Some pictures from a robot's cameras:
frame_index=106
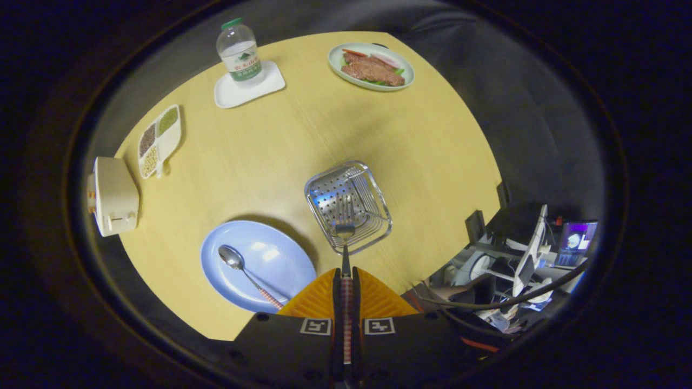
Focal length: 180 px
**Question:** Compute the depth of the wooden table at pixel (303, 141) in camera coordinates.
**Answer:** 27.3 cm

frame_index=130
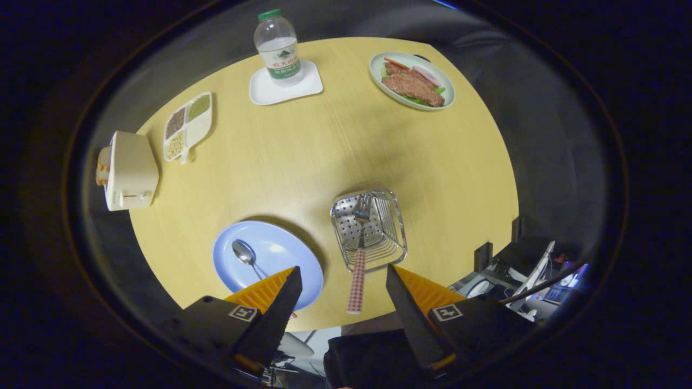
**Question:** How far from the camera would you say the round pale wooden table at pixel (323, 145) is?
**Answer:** 28.0 cm

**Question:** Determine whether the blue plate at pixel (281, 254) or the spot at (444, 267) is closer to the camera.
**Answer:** the blue plate at pixel (281, 254)

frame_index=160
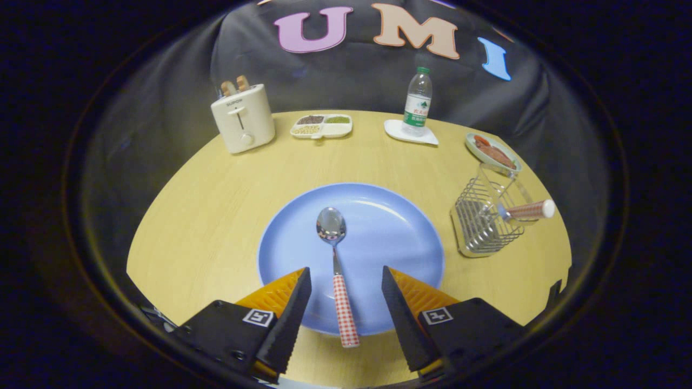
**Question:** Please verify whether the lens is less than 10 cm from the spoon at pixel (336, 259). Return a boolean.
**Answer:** false

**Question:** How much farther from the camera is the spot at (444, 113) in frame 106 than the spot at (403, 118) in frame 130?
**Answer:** 4.4 cm

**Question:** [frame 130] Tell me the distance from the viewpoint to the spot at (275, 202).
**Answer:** 27.5 cm

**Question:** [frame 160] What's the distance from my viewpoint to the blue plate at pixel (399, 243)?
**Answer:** 20.5 cm

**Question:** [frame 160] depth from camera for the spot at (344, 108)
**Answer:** 62.4 cm

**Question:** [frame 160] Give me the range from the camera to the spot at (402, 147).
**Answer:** 38.9 cm

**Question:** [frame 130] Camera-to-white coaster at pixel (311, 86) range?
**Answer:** 26.1 cm

